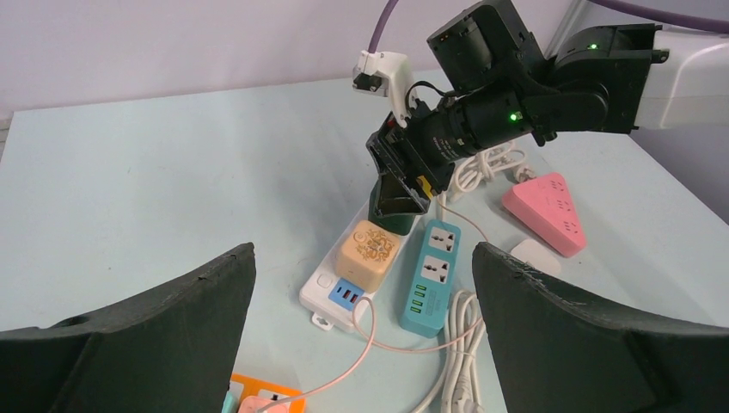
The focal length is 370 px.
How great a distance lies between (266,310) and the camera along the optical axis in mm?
447

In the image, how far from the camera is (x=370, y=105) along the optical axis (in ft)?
2.353

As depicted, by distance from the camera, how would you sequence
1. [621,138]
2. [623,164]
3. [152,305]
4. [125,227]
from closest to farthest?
1. [152,305]
2. [125,227]
3. [623,164]
4. [621,138]

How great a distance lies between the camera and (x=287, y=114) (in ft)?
2.199

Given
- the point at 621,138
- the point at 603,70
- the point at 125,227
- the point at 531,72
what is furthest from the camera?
the point at 621,138

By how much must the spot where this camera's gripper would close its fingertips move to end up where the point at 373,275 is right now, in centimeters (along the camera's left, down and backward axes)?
(-0.8, 5.6, -25.4)

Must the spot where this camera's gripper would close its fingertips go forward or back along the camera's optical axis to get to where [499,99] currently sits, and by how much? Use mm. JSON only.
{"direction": "forward", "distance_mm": 165}

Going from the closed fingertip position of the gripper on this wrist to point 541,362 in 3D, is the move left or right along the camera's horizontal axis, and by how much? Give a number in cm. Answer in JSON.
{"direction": "right", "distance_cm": 4.5}

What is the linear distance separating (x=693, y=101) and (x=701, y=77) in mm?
16

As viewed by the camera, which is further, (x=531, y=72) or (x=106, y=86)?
(x=106, y=86)

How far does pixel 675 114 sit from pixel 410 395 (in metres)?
0.356

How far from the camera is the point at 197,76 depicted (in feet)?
2.156

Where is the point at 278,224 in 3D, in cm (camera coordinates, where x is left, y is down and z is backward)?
(12.6, 2.5, -52.4)

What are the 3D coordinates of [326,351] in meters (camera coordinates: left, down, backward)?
(0.048, 0.167, -0.427)

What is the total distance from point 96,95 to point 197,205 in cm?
30.0

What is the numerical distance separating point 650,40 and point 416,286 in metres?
0.327

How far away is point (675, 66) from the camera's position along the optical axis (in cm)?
23.9

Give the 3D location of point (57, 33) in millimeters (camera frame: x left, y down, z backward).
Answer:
(452, -253, -533)

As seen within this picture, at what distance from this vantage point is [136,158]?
561 millimetres

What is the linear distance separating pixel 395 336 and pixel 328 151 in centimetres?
32.5

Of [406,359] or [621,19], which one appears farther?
[621,19]

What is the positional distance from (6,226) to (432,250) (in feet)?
1.802

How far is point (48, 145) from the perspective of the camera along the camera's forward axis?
0.553m

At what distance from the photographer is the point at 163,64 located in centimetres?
61.9

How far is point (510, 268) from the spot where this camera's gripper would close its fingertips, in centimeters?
5.8

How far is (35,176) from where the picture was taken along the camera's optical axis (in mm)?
518

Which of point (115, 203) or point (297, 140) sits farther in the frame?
point (297, 140)
